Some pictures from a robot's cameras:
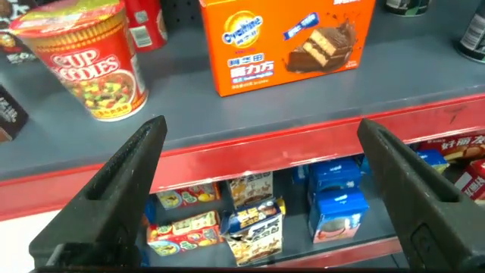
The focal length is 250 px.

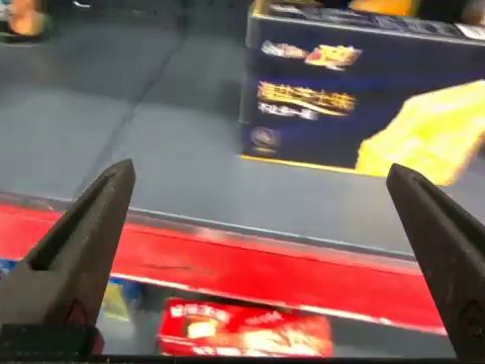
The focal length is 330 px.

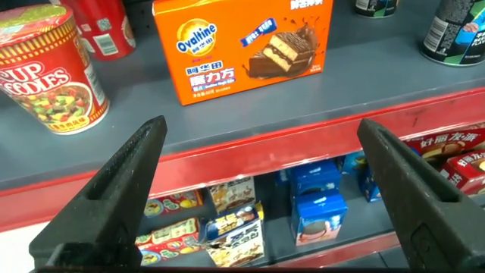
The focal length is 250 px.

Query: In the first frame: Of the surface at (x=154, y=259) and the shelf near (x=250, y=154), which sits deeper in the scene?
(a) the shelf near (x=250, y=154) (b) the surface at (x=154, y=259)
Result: (b) the surface at (x=154, y=259)
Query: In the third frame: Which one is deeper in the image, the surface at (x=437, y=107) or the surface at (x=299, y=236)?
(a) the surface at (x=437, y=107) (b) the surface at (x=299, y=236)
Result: (b) the surface at (x=299, y=236)
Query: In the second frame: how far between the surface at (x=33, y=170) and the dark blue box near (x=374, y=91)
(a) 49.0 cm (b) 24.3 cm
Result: (b) 24.3 cm
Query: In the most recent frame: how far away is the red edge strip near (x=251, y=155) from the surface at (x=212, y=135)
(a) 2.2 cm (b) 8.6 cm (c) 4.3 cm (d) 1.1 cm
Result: (c) 4.3 cm
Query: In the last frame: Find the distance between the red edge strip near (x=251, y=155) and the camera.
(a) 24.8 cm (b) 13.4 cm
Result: (a) 24.8 cm
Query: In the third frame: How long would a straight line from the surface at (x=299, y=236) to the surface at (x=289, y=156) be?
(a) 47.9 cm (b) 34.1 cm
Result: (b) 34.1 cm
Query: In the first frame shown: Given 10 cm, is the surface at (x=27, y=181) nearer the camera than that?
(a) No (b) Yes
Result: (a) No
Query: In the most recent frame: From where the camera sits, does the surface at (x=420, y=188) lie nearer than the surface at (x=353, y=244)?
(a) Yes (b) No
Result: (a) Yes
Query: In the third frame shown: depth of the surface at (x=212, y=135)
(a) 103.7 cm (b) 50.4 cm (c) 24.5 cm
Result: (c) 24.5 cm
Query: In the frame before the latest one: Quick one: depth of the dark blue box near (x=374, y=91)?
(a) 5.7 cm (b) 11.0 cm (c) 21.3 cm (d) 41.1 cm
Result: (c) 21.3 cm
